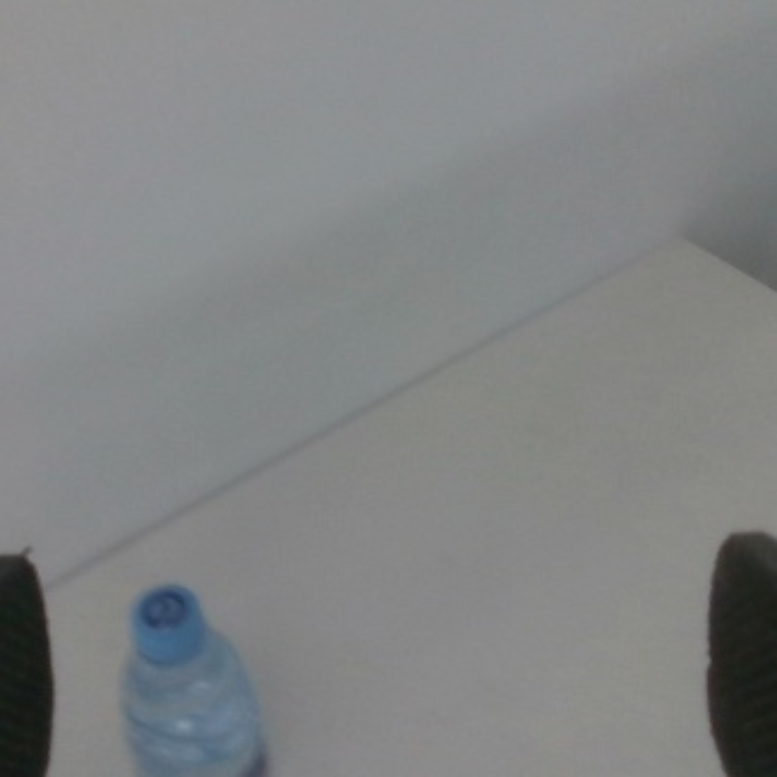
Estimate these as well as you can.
(1) How much do the fingers need to go left or right to get in line with the bottle (cm)? Return JSON. Positive means right.
Solution: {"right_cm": -7.3}
(2) From the gripper's perspective, how far above or below its aim is the bottle (cm)? Return JSON. Count down as positive.
Solution: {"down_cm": 24.4}
(3) Say the depth of the bottle. Use cm. Return JSON.
Solution: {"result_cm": 48.5}
